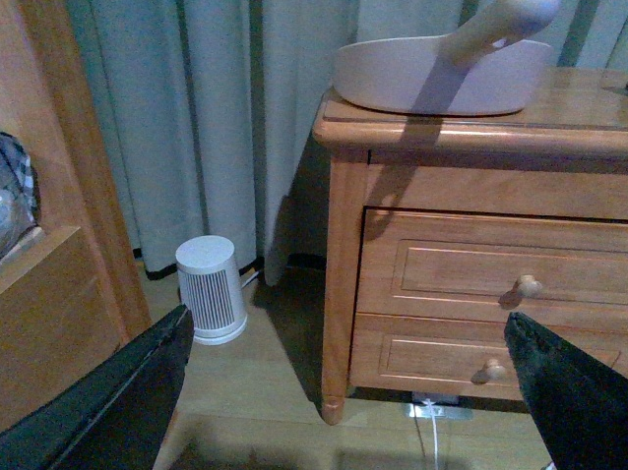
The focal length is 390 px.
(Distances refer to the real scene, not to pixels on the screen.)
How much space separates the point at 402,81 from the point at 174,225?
65.9cm

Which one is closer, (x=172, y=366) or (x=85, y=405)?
(x=85, y=405)

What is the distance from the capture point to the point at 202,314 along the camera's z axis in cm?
76.9

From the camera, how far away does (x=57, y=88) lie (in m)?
0.35

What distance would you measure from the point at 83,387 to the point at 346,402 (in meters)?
0.65

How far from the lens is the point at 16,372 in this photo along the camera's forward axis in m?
0.32

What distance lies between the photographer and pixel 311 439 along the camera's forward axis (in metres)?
0.60

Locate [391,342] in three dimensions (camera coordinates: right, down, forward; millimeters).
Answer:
(102, 142, 515)

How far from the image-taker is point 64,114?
360 mm

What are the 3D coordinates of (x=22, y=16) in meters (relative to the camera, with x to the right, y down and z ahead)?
(-0.229, -0.172, 0.309)

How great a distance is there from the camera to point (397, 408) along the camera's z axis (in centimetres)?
65.0

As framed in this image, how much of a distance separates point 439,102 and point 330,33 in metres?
0.39

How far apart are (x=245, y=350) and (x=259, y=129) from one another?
1.400 feet

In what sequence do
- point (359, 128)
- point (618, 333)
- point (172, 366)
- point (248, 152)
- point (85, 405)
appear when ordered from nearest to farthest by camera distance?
point (85, 405), point (172, 366), point (359, 128), point (618, 333), point (248, 152)

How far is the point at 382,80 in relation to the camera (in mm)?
366

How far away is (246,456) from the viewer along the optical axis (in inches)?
23.08

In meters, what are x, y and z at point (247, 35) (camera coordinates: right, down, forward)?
(-0.116, -0.347, 0.685)

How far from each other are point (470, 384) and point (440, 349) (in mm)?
97

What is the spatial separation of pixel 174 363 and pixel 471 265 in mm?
404

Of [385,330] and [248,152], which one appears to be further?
[248,152]

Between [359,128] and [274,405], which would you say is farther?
[274,405]

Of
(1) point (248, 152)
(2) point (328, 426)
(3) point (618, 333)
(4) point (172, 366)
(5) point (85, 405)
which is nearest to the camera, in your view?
(5) point (85, 405)

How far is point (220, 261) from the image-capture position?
73.7 centimetres
